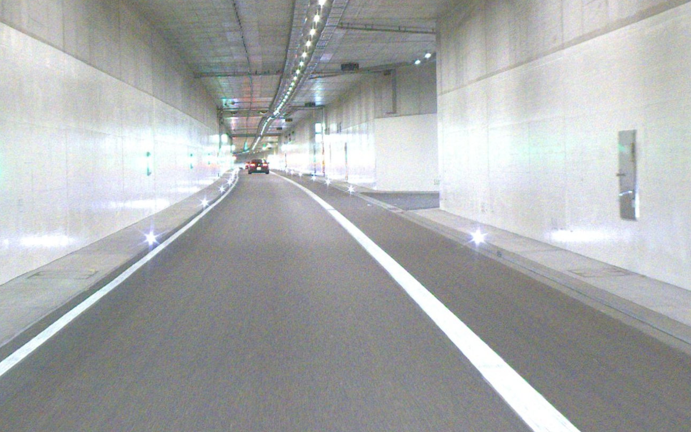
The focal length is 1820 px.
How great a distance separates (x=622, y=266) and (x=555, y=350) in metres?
9.13

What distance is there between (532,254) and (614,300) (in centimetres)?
783

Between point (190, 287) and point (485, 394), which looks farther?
point (190, 287)

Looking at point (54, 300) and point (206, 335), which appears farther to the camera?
point (54, 300)

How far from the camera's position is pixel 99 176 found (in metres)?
29.6

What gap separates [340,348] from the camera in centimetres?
1405

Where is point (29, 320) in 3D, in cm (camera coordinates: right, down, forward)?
(-282, 92, 1620)

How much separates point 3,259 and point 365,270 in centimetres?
525

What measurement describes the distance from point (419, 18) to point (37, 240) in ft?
92.8

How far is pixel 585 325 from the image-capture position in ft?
52.1

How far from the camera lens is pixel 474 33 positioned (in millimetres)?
42727

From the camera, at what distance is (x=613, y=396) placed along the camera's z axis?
37.4 ft

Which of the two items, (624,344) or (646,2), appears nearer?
(624,344)

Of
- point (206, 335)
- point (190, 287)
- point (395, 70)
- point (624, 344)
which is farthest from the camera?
point (395, 70)

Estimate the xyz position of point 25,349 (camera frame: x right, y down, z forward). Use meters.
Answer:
(-2.46, 1.02, 13.99)

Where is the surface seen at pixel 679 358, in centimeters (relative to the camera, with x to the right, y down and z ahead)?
(244, 103, 1342)

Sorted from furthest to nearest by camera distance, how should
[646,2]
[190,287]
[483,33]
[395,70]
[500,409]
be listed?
1. [395,70]
2. [483,33]
3. [646,2]
4. [190,287]
5. [500,409]

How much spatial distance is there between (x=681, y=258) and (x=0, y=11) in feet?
26.5

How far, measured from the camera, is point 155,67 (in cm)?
4284

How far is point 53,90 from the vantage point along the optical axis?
24211 mm

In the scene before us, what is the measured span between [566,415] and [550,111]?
20374 millimetres

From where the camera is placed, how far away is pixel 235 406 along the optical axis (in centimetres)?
1099

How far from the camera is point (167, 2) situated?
41.6 metres
